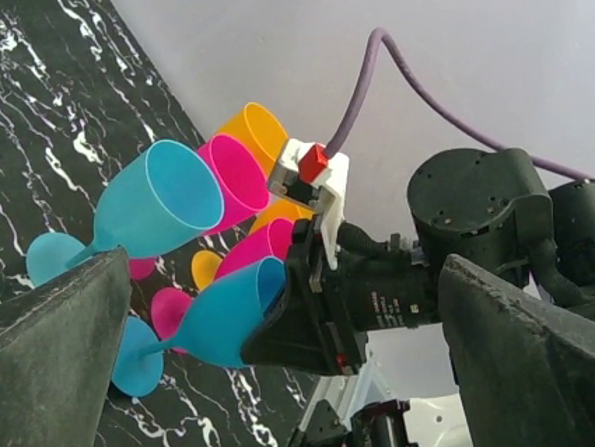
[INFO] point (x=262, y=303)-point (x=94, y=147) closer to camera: Point (x=262, y=303)
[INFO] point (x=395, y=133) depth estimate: 769 mm
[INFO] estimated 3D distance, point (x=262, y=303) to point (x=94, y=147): 312 mm
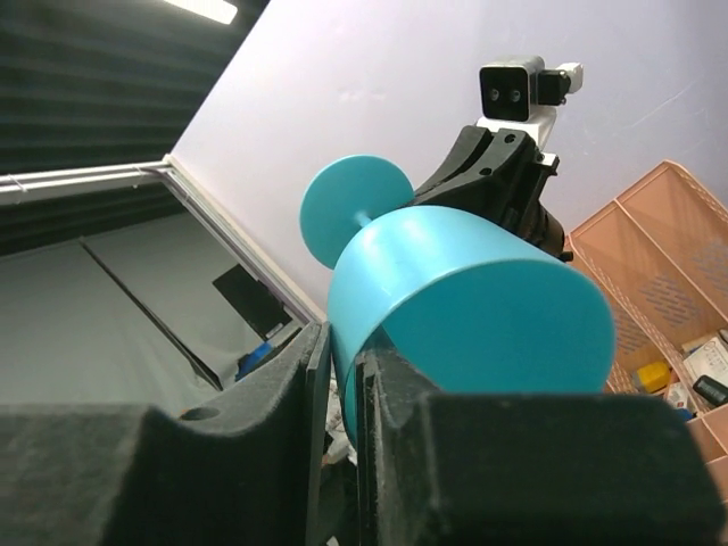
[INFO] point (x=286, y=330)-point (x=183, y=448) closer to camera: Point (x=183, y=448)
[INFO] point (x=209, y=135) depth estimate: 953 mm
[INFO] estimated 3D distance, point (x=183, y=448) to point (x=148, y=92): 3511 mm
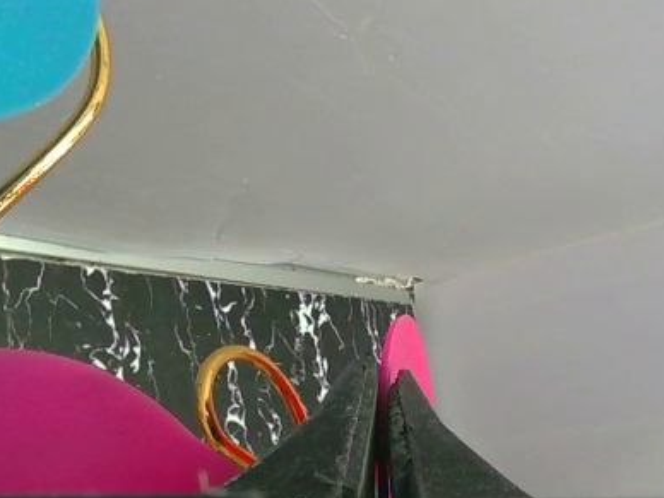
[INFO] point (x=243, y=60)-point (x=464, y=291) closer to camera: Point (x=243, y=60)
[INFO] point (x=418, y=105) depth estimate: 462 mm
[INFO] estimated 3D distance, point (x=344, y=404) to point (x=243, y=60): 300 mm
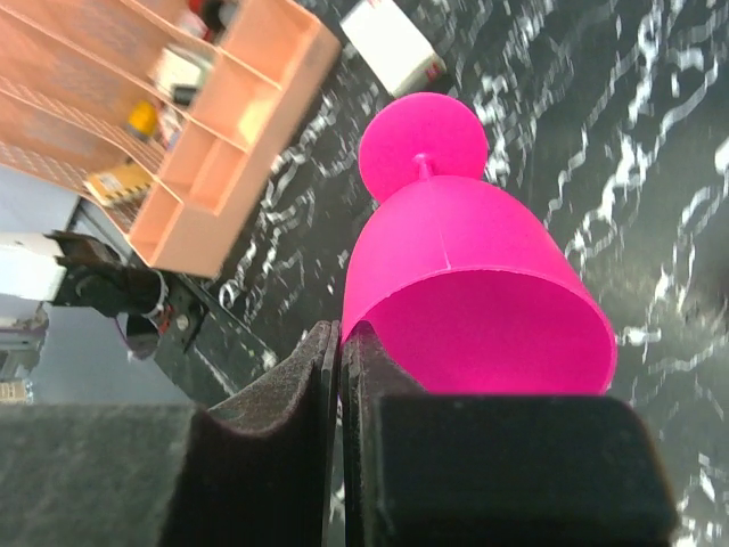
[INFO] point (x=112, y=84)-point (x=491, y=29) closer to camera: Point (x=491, y=29)
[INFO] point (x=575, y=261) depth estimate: 346 mm
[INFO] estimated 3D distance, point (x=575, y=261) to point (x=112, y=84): 666 mm
